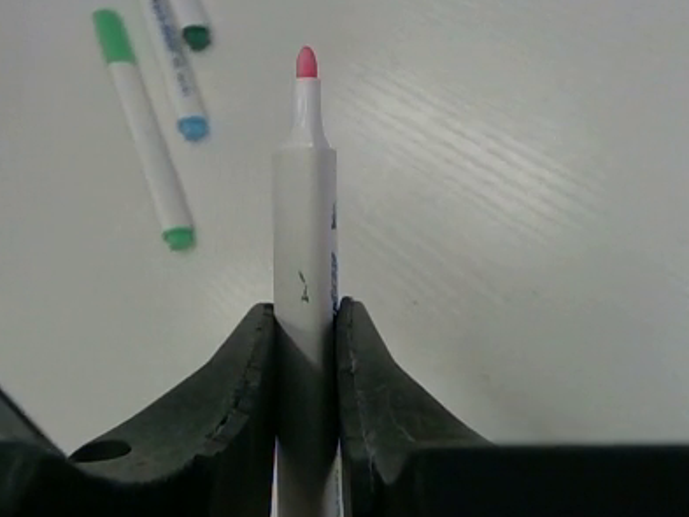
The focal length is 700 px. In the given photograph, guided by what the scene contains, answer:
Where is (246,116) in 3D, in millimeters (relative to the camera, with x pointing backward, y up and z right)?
(-293, 61, -42)

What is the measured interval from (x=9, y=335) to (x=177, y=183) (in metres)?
0.114

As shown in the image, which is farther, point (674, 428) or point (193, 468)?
point (674, 428)

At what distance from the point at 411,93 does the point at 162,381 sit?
0.158 meters

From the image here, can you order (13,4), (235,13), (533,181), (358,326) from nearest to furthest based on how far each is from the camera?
1. (358,326)
2. (533,181)
3. (235,13)
4. (13,4)

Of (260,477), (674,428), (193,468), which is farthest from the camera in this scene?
(674,428)

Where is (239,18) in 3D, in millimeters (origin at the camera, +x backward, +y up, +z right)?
(-298, 105, -46)

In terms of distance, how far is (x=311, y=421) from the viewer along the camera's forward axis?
0.127 metres

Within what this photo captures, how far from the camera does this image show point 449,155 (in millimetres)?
261

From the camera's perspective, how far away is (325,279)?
0.127 meters

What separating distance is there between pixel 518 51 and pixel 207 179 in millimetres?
137

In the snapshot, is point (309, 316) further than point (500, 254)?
No

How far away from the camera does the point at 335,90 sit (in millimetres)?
280

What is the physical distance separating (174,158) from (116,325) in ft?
0.256

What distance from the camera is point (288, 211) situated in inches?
4.92

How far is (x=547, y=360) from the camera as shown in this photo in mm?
243

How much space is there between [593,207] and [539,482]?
0.224m

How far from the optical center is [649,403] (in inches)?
9.09

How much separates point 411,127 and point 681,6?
0.338ft

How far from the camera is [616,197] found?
0.786 ft

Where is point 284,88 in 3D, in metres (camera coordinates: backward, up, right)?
(-0.288, 0.071, -0.025)

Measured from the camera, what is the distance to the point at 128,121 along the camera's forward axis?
0.305 m

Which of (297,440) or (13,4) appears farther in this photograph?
(13,4)
